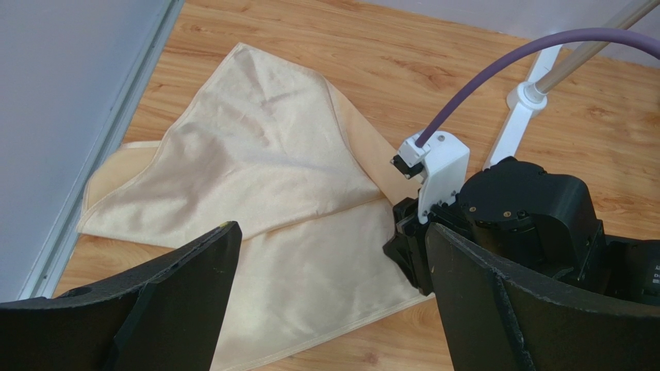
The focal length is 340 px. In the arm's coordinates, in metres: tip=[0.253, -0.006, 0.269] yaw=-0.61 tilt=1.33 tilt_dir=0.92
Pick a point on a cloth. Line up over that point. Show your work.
Cloth: pixel (269, 158)
Going straight down, the gripper lands at: (299, 303)
Gap right in the picture ≈ -0.052 m
Gap up in the picture ≈ 0.186 m
Picture right, in the arm's axes = (cos(yaw), sin(yaw)) = (cos(-0.61), sin(-0.61)) = (0.820, -0.573)
Picture up, in the arm's axes = (-sin(yaw), cos(yaw)) = (0.573, 0.820)
Move = gap right · picture right + gap up · picture up = -0.052 · (0.820, -0.573) + 0.186 · (0.573, 0.820) = (0.064, 0.182) m
Goal = tip + move = (0.253, -0.006) + (0.064, 0.182) = (0.317, 0.176) m
Distance to move = √(0.064² + 0.182²) = 0.193 m
Lined up already (within 0.02 m)? 0.193 ≥ 0.02, so no
